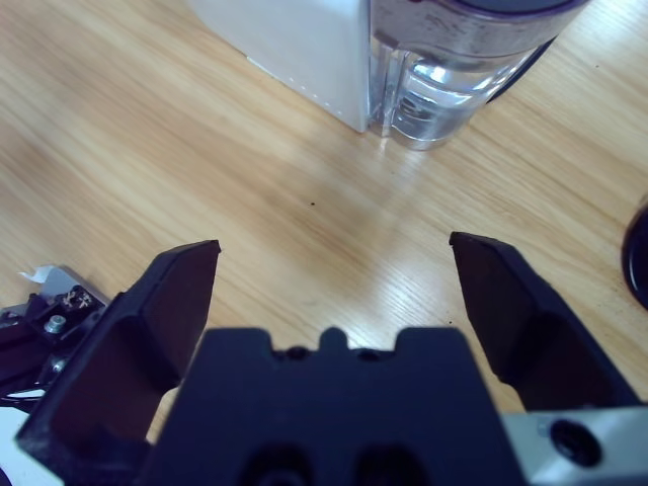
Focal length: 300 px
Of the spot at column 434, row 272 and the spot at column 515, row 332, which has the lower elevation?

It's the spot at column 434, row 272.

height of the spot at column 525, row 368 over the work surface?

It's 18.4 centimeters up.

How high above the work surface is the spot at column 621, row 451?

It's 22.5 centimeters up.

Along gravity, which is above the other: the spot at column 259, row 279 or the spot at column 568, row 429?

It's the spot at column 568, row 429.

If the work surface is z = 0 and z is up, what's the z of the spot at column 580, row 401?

It's 20.3 centimeters up.

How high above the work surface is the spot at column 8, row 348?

Its height is 7.4 centimeters.

